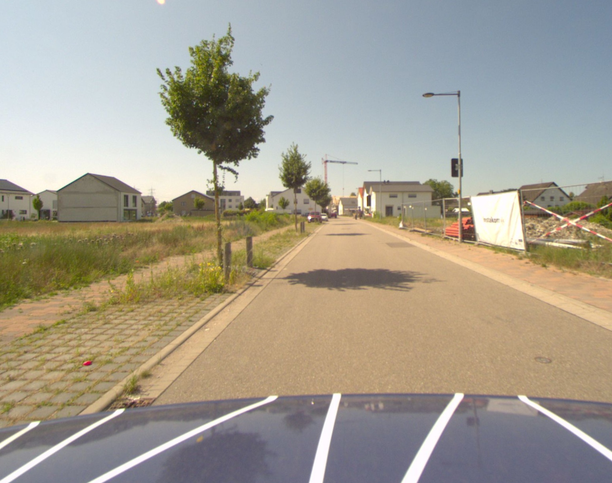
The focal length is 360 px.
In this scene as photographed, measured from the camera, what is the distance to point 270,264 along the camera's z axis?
1070cm

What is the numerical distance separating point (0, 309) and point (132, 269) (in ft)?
11.6

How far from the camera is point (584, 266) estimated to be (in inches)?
305

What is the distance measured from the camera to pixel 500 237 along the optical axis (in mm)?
11426

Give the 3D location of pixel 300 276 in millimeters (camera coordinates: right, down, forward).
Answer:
(-92, 878, 9648)

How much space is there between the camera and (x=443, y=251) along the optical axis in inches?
516

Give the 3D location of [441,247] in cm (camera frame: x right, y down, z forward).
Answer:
(566, 23, 1446)

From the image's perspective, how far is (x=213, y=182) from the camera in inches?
348

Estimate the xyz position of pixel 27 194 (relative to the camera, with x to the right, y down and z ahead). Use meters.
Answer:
(-59.36, -10.54, 83.23)

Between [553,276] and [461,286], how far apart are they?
243 cm

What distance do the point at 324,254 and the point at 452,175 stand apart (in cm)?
648

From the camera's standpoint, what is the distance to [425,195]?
73.6m

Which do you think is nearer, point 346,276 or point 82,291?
point 82,291

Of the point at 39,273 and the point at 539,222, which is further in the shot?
the point at 539,222

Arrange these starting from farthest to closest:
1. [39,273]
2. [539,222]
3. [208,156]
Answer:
[539,222] > [208,156] > [39,273]

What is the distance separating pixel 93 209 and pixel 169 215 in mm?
13825

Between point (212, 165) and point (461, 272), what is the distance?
22.2 ft

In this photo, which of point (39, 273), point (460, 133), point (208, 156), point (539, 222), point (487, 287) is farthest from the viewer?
point (539, 222)

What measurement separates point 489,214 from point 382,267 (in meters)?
4.67

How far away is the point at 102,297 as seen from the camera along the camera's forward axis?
742cm

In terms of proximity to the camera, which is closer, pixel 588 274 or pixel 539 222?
pixel 588 274

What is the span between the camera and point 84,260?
9.07m

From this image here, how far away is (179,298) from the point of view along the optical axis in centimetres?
723
